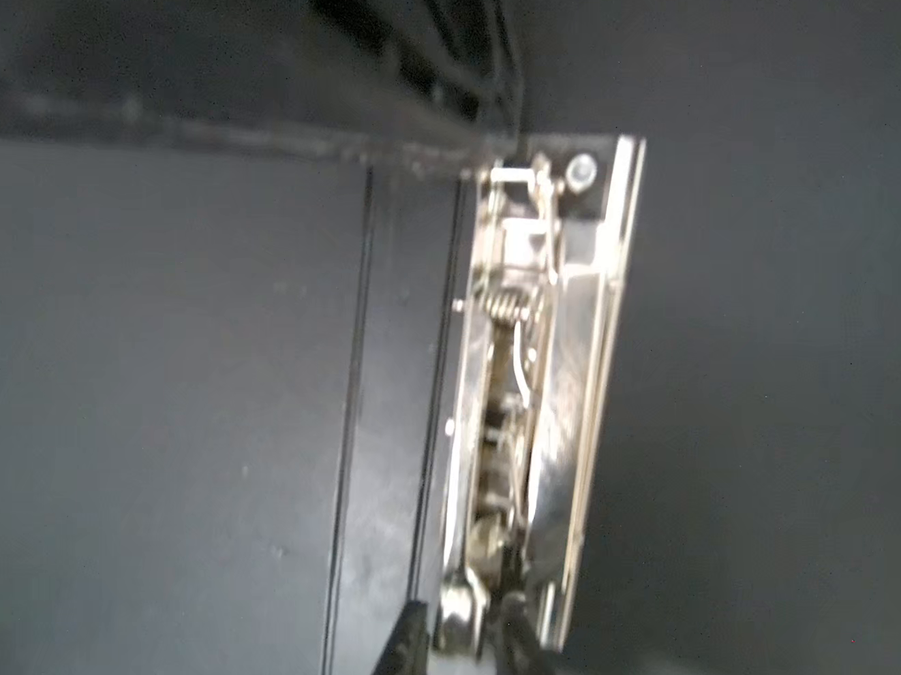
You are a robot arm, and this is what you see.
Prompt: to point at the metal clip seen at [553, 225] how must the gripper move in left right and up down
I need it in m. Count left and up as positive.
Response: (-0.021, 0.070)

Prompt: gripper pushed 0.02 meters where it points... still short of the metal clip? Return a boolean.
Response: True

